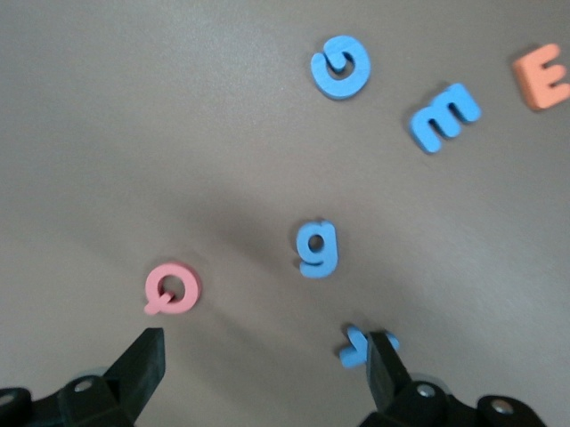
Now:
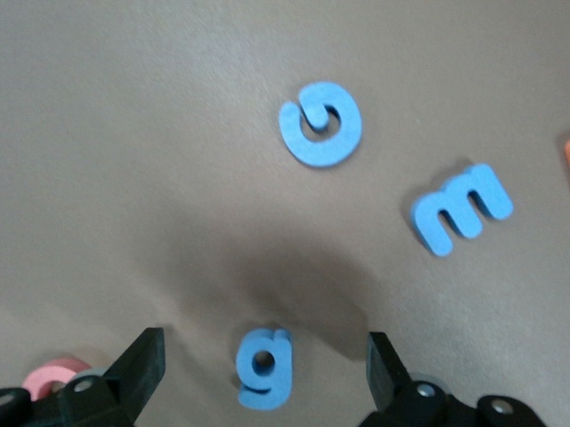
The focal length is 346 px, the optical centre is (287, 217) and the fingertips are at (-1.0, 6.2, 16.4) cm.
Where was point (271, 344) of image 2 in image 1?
[320, 229]
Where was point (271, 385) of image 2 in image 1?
[322, 259]
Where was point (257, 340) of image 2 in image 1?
[310, 227]
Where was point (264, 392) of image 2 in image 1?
[318, 265]
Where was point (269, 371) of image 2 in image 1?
[321, 248]
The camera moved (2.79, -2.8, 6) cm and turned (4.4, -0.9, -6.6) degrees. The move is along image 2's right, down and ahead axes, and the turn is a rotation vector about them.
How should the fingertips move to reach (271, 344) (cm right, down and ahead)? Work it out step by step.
In image 1: (320, 229)
Lens distortion: small
Without the rotation = (320, 229) rotated by (-4.4, 0.9, 6.6) degrees = (323, 260)
Disparity in y = 260 − 344 = -84 px
Pixels from centre = 260 − 217 = 43 px
Depth = (focal length × move down − pixels from centre × move ahead) ÷ disparity = (346 × (-2.8) − 43 × 6) ÷ (-84) = (-968.8 − 258) ÷ (-84) = -1226.8 ÷ (-84) = 14.6 cm
Right of the camera = (x − centre x) × depth ÷ focal length = (271 − 287) × 14.6 ÷ 346 = -0.7 cm
Down from the camera = (y − centre y) × depth ÷ focal length = (344 − 217) × 14.6 ÷ 346 = 5.4 cm
From the fingertips = (right, down, depth) − fingertips = (-0.7, 5.4, 14.6) − (-1.0, 6.2, 16.4) = (0.3, -0.8, -1.8) cm
Between the fingers? yes
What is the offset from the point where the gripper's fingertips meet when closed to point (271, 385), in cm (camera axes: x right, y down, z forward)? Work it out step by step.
In image 1: (322, 259)
Lens distortion: small
Without the rotation = (322, 259) rotated by (-4.4, 0.9, 6.6) degrees = (321, 290)
Disparity in y = 290 − 385 = -95 px
Pixels from centre = 290 − 217 = 73 px
Depth = (focal length × move down − pixels from centre × move ahead) ÷ disparity = (346 × (-2.8) − 73 × 6) ÷ (-95) = (-968.8 − 438) ÷ (-95) = -1406.8 ÷ (-95) = 14.8 cm
Right of the camera = (x − centre x) × depth ÷ focal length = (271 − 287) × 14.8 ÷ 346 = -0.7 cm
Down from the camera = (y − centre y) × depth ÷ focal length = (385 − 217) × 14.8 ÷ 346 = 7.2 cm
From the fingertips = (right, down, depth) − fingertips = (-0.7, 7.2, 14.8) − (-1.0, 6.2, 16.4) = (0.3, 1.0, -1.6) cm
Between the fingers? yes
